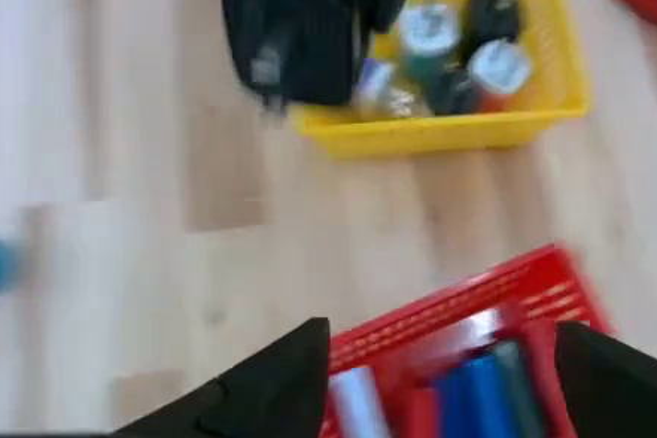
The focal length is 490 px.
Measured sideways from the fingers, the position of the red tray at [563, 291] is 69 millimetres to the right.
The axial distance from the jaws to the red tray at [563, 291] is 118 millimetres.
Distance from the claw tips to the yellow tray at [435, 128] is estimated at 162 millimetres.
